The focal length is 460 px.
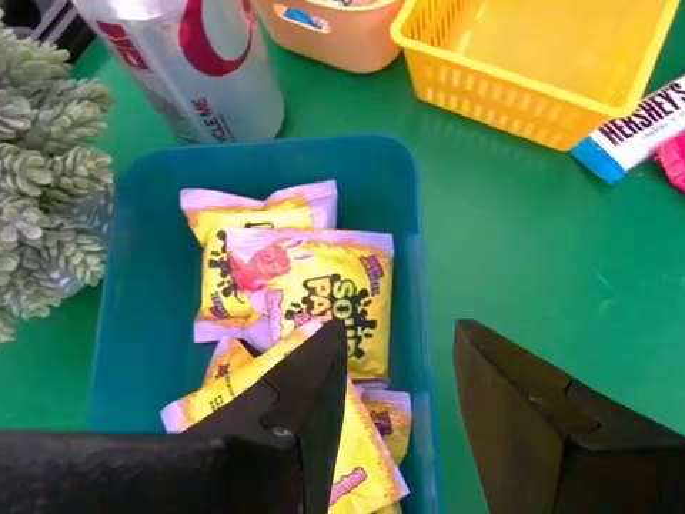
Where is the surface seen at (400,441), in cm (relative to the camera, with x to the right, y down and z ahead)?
(2.5, 8.0, 19.8)

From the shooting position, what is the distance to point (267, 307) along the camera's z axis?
0.655 ft

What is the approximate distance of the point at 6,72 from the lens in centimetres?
17.1

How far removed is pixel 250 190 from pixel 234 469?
7.55 inches

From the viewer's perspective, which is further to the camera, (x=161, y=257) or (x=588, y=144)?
(x=588, y=144)

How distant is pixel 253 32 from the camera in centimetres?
20.5

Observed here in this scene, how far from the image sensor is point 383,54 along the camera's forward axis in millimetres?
258

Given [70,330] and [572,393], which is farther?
[70,330]

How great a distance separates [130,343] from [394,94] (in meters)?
0.195

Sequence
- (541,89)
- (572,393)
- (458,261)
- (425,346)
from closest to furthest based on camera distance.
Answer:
(572,393) → (425,346) → (541,89) → (458,261)

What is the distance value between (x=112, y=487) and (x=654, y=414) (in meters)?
0.240

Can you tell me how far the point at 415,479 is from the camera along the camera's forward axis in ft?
0.642

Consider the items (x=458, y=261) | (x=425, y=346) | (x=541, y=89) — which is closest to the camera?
(x=425, y=346)

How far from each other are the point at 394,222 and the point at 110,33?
14.1cm

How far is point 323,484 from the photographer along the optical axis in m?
0.077

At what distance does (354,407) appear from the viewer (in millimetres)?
191

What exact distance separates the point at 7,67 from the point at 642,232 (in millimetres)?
290

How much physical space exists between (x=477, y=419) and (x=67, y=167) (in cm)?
17.1

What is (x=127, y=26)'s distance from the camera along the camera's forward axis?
0.168 m

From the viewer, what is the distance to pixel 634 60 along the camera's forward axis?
212 millimetres

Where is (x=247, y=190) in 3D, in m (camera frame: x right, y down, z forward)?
(-0.045, -0.031, 0.220)

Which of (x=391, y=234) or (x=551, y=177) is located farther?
(x=551, y=177)

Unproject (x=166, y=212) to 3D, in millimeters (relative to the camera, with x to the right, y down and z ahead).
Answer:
(-82, -21, 215)
